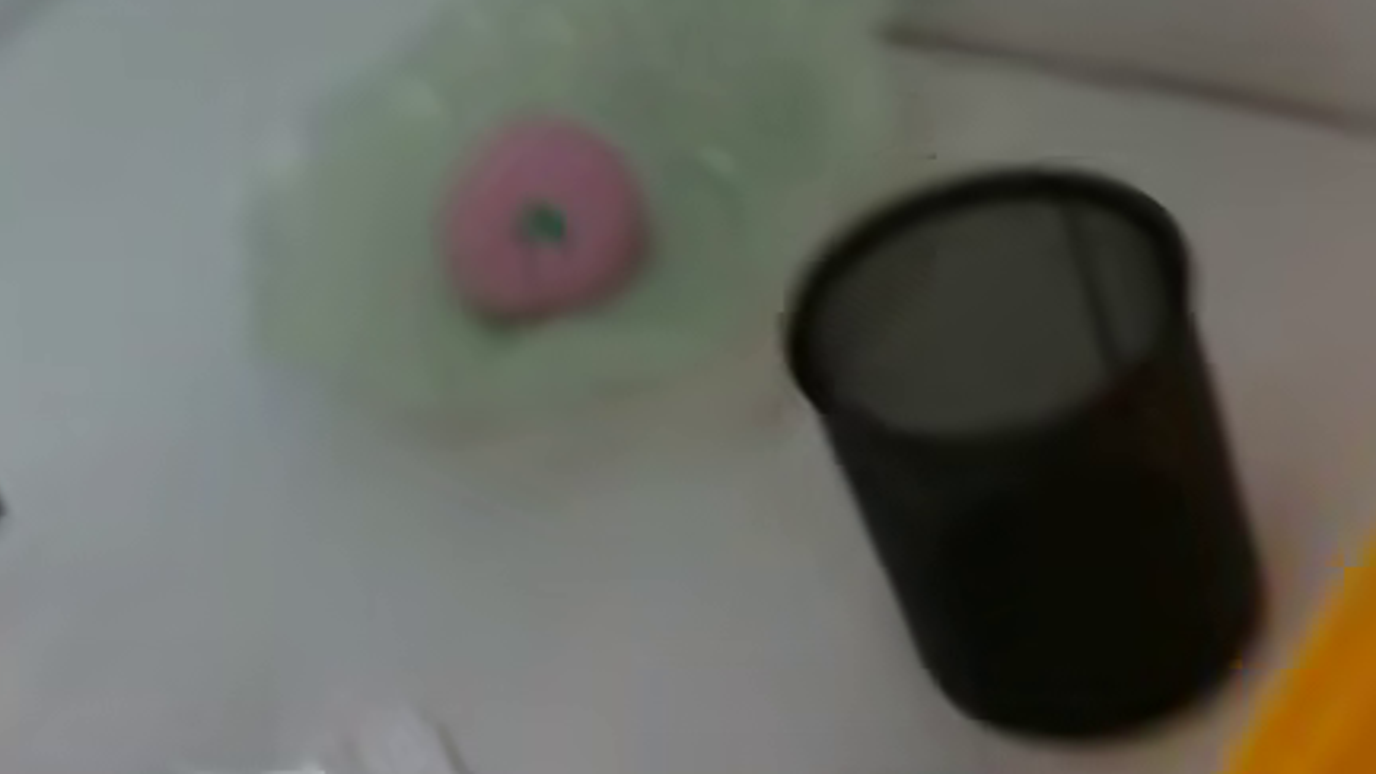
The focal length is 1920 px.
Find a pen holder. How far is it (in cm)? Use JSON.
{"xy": [1033, 447], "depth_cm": 37.3}
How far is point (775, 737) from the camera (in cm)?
46.3
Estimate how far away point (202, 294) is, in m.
0.734
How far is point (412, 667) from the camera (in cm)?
52.9
